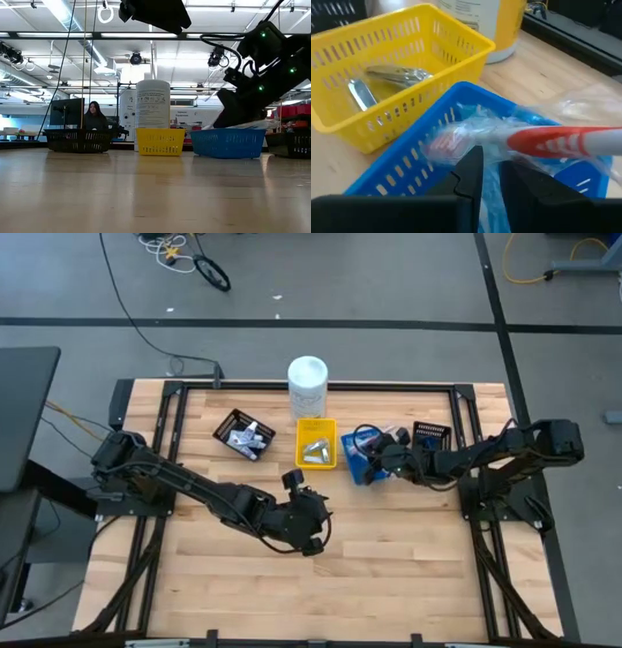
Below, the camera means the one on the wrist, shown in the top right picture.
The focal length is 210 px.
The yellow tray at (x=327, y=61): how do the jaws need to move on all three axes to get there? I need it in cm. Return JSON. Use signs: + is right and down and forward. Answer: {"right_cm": -15.0, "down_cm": -3.6, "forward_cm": 10.7}
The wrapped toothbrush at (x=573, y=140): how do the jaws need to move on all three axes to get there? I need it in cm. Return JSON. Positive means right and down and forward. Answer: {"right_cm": 2.2, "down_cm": -2.5, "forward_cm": -3.4}
